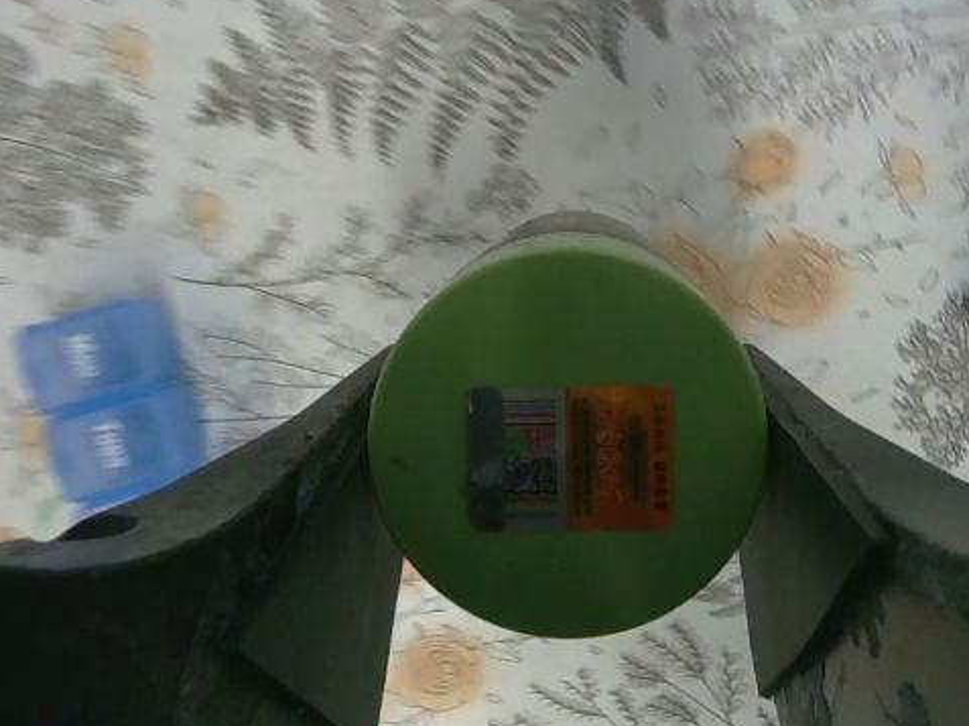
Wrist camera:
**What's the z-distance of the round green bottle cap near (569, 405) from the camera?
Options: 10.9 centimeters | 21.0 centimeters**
10.9 centimeters

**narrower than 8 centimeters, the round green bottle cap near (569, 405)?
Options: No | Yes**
Yes

